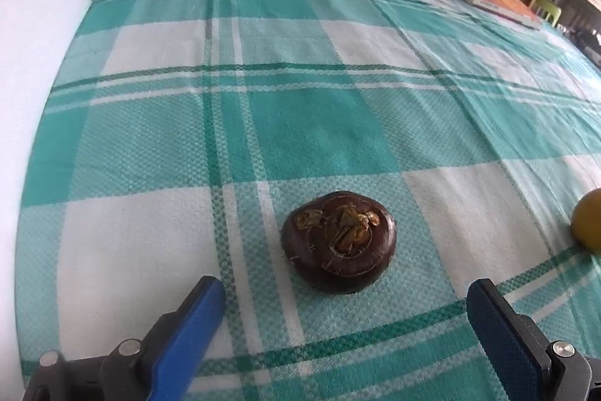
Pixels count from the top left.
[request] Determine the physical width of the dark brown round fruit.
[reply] ~0.044 meters.
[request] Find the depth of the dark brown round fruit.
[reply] ~0.118 meters.
